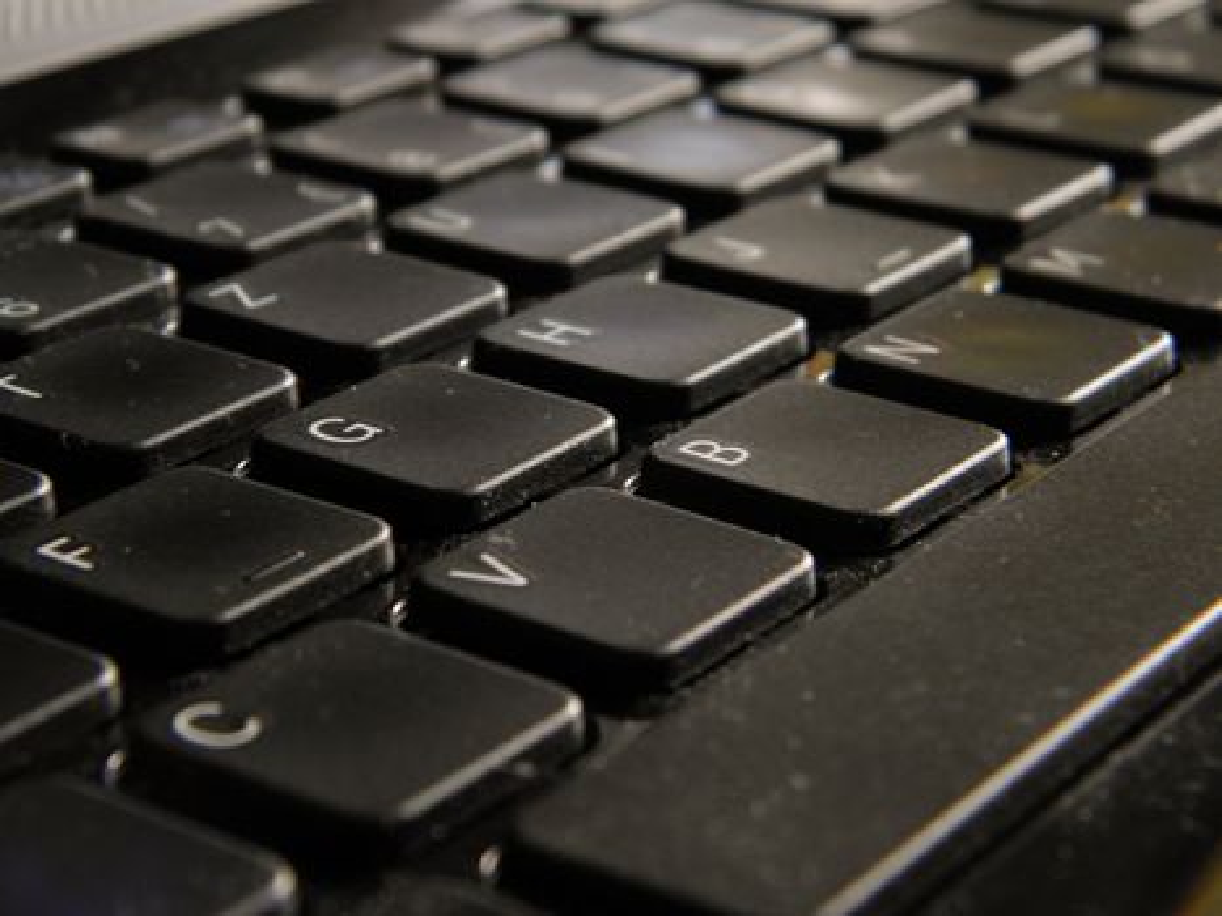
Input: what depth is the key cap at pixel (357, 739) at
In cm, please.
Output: around 14.2 centimetres
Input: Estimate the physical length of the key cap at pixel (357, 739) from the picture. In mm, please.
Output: around 18 millimetres
